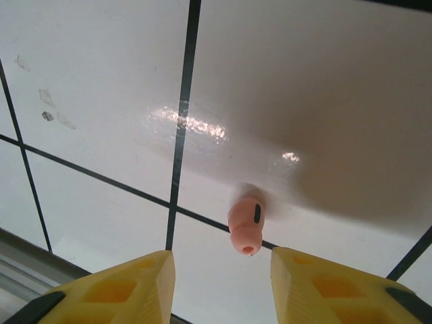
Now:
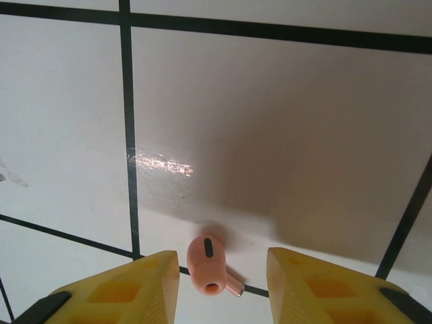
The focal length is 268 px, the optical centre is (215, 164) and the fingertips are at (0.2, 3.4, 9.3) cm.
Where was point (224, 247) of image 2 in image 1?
[264, 209]
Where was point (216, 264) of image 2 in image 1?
[254, 229]
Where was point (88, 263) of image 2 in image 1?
[125, 207]
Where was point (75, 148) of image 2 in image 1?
[126, 96]
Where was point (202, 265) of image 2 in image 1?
[241, 228]
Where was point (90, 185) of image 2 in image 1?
[136, 134]
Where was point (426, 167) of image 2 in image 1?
out of view
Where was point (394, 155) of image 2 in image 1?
out of view
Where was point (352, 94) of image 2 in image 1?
out of view
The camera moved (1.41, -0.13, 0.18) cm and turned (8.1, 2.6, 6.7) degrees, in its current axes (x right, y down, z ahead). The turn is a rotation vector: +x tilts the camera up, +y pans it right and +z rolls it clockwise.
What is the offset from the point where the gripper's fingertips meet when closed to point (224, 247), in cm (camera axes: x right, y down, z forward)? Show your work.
Same point in image 1: (264, 209)
Lens distortion: small
Without the rotation = (264, 209) rotated by (-8.1, -2.6, -6.7) degrees = (260, 243)
Parallax in x = 260 - 224 = 36 px
Pixels from centre = 260 - 215 = 45 px
Depth = (focal length × move right - pixels from centre × move ahead) / parallax = (268 × 1.41 - 45 × 0.18) / 36 = (377.88 - 8.1) / 36 = 369.78 / 36 = 10.3 cm
Right of the camera = (x - centre x) × depth / focal length = (224 - 215) × 10.3 / 268 = 0.3 cm
Down from the camera = (y - centre y) × depth / focal length = (247 - 164) × 10.3 / 268 = 3.2 cm
Offset = (right, down, depth) - fingertips = (0.3, 3.2, 10.3) - (0.2, 3.4, 9.3) = (0.1, -0.2, 1.0) cm
Would closing now pinch that exact spot? maybe
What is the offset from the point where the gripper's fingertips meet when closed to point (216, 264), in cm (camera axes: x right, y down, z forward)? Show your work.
Same point in image 1: (254, 229)
Lens distortion: small
Without the rotation = (254, 229) rotated by (-8.1, -2.6, -6.7) degrees = (253, 266)
Parallax in x = 253 - 216 = 37 px
Pixels from centre = 253 - 215 = 38 px
Depth = (focal length × move right - pixels from centre × move ahead) / parallax = (268 × 1.41 - 38 × 0.18) / 37 = (377.88 - 6.84) / 37 = 371.04 / 37 = 10.0 cm
Right of the camera = (x - centre x) × depth / focal length = (216 - 215) × 10.0 / 268 = 0.0 cm
Down from the camera = (y - centre y) × depth / focal length = (264 - 164) × 10.0 / 268 = 3.7 cm
Offset = (right, down, depth) - fingertips = (0.0, 3.7, 10.0) - (0.2, 3.4, 9.3) = (-0.2, 0.3, 0.7) cm
Would closing now pinch that exact spot? yes
